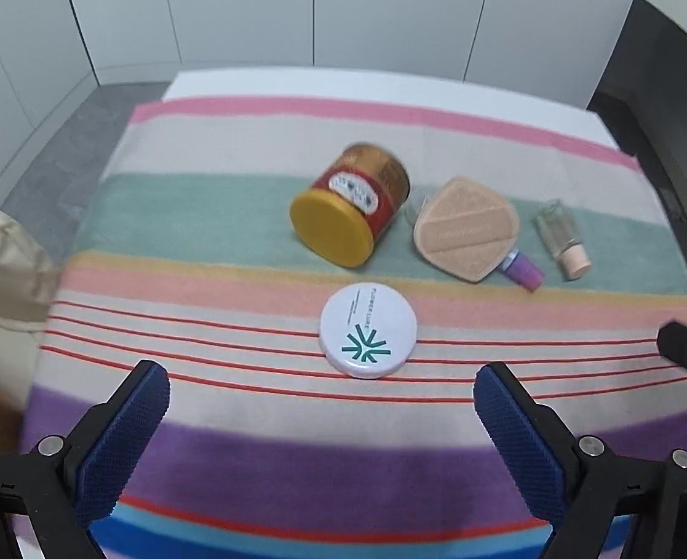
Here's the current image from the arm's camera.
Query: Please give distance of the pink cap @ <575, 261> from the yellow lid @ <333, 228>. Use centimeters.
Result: About 18.1 centimeters.
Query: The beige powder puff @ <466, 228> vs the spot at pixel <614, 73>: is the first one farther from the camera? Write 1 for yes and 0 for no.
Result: 0
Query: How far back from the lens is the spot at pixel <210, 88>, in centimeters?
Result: That's 35.1 centimeters.
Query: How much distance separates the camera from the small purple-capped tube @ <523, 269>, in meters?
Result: Estimated at 0.244 meters.
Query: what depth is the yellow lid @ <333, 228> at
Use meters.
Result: That's 0.221 meters.
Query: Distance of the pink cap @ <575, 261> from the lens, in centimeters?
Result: 24.2 centimeters from the camera.
